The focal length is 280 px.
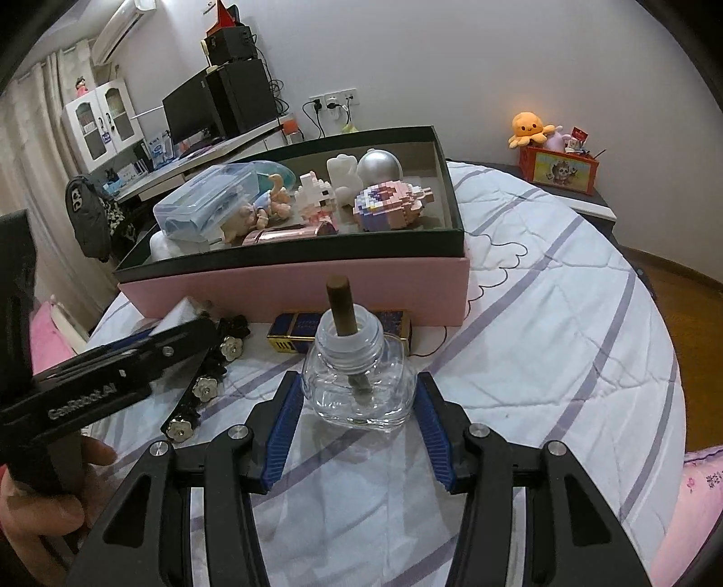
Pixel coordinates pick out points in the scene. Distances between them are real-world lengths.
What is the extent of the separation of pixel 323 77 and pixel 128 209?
57.81 inches

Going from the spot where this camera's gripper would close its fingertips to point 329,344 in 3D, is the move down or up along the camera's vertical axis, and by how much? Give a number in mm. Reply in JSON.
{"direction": "up", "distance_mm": 24}

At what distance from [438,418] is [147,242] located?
11.29 inches

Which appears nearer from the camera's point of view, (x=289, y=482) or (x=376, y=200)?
(x=289, y=482)

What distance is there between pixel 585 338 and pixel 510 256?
0.257 ft

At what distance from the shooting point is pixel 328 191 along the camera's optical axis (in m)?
0.18

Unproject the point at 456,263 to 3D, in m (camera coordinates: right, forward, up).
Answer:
(0.043, 0.113, 0.020)

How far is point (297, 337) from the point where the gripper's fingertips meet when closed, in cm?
4.3

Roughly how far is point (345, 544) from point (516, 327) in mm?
133

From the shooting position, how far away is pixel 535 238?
0.18m

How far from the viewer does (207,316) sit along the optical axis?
0.541 feet

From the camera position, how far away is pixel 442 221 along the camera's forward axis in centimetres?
20.6

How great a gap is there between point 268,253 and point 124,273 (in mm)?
159

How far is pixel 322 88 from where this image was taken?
1018mm

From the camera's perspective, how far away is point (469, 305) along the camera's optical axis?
14.8cm

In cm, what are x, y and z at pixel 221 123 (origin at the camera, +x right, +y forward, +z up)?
(-60.9, 94.5, 83.9)

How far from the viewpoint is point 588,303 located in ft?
0.42

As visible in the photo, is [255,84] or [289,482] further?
[255,84]

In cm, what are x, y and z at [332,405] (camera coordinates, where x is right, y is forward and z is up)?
(-0.9, 10.4, -3.8)

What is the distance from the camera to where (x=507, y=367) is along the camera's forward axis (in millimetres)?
118

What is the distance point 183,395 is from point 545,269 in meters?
0.24

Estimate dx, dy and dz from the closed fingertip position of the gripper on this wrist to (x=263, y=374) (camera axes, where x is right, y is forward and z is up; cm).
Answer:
(-5.4, 1.9, 0.0)

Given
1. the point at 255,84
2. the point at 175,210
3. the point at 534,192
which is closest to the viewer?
the point at 175,210

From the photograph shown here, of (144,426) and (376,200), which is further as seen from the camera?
(376,200)

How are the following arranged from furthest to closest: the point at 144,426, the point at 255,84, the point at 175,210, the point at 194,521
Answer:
the point at 255,84
the point at 175,210
the point at 144,426
the point at 194,521

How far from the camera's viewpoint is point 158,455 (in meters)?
0.06

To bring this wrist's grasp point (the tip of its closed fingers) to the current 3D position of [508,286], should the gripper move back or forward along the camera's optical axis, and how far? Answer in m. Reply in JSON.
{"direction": "forward", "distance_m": 0.023}
